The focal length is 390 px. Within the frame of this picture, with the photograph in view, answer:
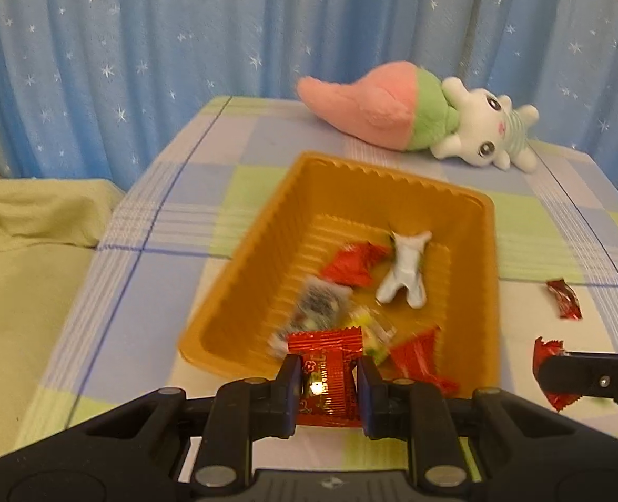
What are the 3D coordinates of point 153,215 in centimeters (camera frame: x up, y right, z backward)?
(4.3, -18.4, -43.8)

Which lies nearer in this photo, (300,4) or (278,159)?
(278,159)

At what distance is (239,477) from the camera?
59mm

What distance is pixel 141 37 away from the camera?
2.260ft

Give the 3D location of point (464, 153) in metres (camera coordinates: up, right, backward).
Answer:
(0.149, 0.230, -0.543)

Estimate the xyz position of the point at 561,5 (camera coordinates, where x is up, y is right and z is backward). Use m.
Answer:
(0.495, 0.485, -0.539)

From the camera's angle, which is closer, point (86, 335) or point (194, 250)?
point (86, 335)

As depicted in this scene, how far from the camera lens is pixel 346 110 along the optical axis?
1.812 feet

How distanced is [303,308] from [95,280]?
221 mm

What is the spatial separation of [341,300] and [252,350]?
8.7 centimetres

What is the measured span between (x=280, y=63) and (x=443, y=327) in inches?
24.06

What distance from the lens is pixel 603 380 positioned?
132mm

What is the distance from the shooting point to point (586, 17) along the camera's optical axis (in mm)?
529

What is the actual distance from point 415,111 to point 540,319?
1.032 ft

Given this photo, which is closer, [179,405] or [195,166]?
[179,405]

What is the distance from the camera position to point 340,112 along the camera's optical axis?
0.564 metres

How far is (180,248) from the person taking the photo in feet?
1.320

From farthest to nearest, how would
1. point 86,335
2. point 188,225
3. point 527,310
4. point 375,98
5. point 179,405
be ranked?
point 375,98
point 188,225
point 527,310
point 86,335
point 179,405

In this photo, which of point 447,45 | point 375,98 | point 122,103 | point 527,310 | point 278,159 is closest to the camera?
point 527,310

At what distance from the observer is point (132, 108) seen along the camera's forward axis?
79.4 cm

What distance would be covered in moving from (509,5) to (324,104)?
0.429 m

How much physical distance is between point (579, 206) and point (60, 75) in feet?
3.753

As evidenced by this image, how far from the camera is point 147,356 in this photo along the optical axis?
1.008 ft
